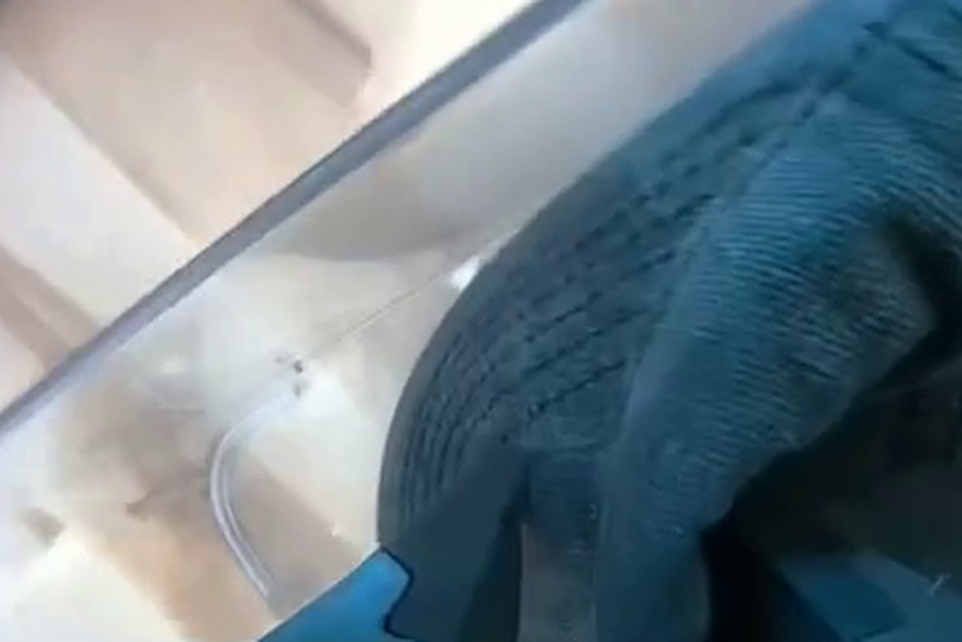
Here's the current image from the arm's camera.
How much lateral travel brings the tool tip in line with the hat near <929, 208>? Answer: Right 31 mm
